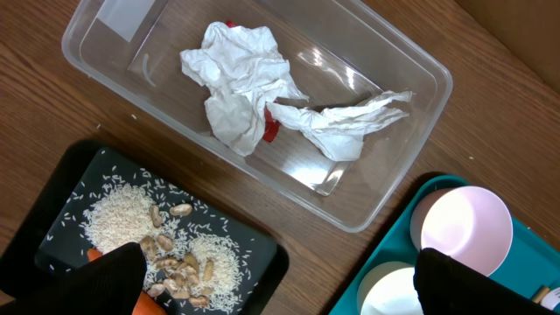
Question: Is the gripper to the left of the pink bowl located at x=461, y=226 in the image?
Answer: Yes

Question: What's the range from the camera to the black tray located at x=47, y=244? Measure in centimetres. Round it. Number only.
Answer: 33

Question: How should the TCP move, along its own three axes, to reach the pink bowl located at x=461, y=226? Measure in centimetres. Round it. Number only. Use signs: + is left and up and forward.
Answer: -24, -18, +23

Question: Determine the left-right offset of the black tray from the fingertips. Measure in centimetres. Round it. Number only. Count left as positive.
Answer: +27

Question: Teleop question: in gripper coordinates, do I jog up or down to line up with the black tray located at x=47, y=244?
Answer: down

